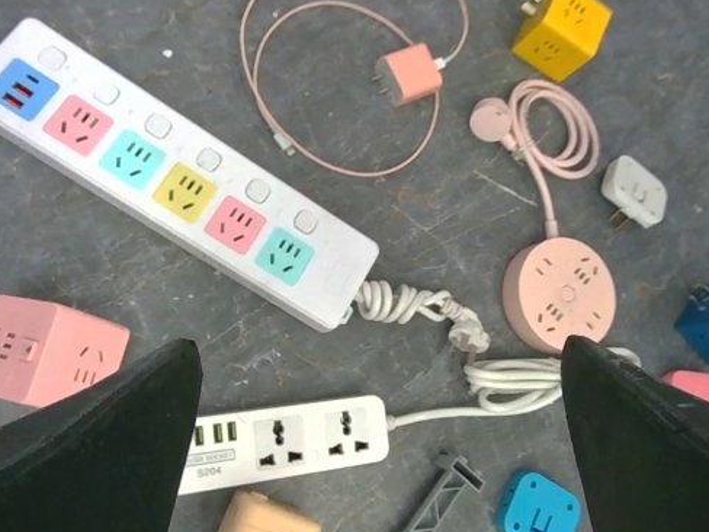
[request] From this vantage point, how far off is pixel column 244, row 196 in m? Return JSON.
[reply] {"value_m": 0.467}
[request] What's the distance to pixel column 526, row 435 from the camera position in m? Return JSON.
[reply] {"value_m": 0.530}
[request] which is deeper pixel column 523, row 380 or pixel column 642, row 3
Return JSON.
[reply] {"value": "pixel column 642, row 3"}
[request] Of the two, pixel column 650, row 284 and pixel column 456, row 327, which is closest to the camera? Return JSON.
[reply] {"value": "pixel column 456, row 327"}
